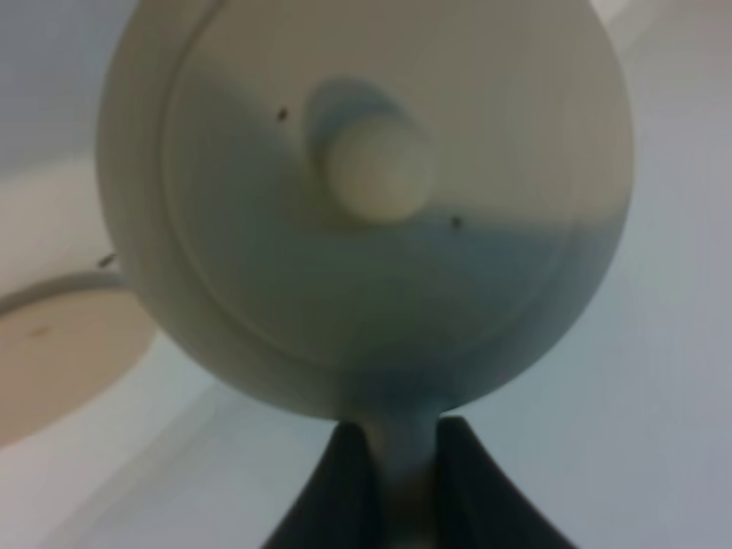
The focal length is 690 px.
the surface at (14, 460) depth (from camera): 36 cm
real distance the surface at (293, 452) to the surface at (14, 460): 19 cm
viewer distance to the surface at (244, 477): 50 cm
